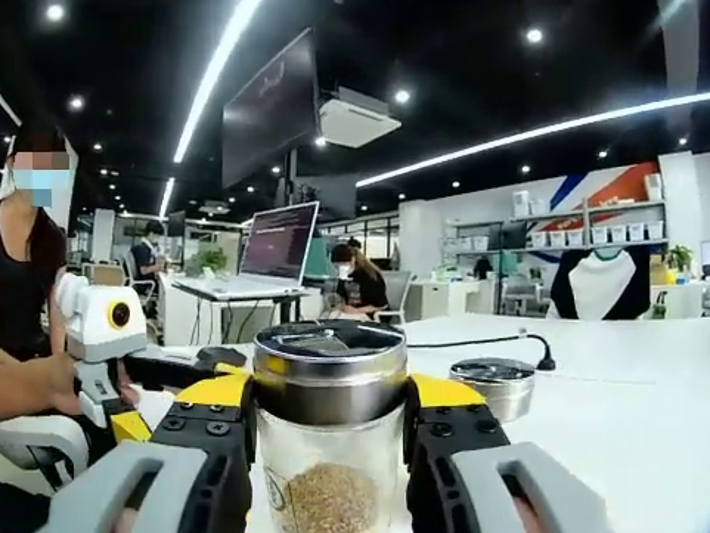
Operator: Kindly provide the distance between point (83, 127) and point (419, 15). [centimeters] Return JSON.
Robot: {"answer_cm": 484.4}
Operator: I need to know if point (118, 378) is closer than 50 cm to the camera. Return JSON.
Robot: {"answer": true}
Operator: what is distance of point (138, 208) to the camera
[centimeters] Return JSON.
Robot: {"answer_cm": 491.8}
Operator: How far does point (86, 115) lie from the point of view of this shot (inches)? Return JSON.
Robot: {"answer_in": 109.5}
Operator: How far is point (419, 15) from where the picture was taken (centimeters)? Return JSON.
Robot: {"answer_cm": 196.7}
